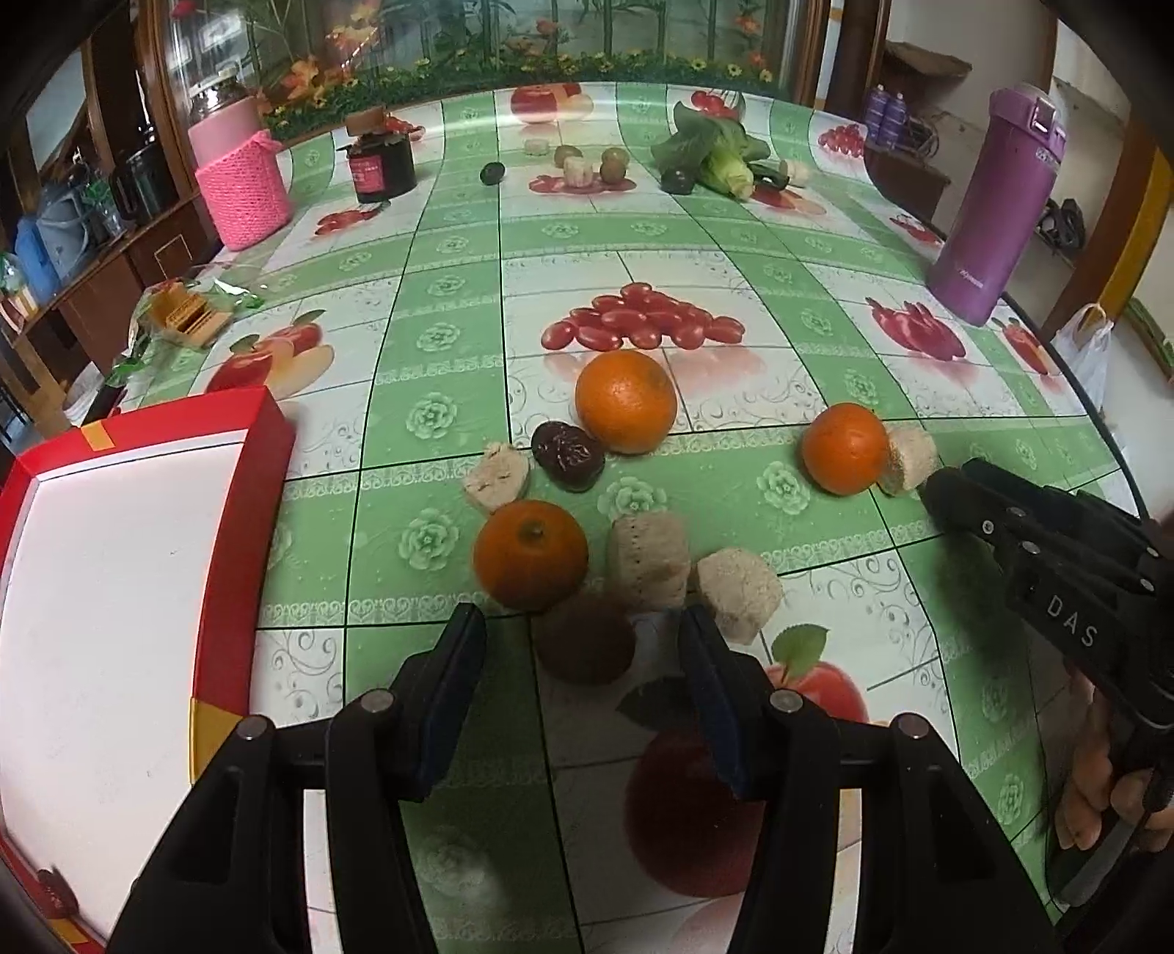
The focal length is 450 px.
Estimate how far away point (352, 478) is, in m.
0.150
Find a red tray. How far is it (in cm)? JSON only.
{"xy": [241, 514], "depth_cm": 11.6}
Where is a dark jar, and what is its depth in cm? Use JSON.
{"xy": [379, 164], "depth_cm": 27.1}
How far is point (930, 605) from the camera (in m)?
0.124
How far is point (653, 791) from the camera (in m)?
0.098
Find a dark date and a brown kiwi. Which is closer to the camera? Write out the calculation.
Dark date: pixel (566, 455), depth ≈ 14.0 cm
Brown kiwi: pixel (584, 638), depth ≈ 10.6 cm
Depths: 10.6 < 14.0
Closer: brown kiwi
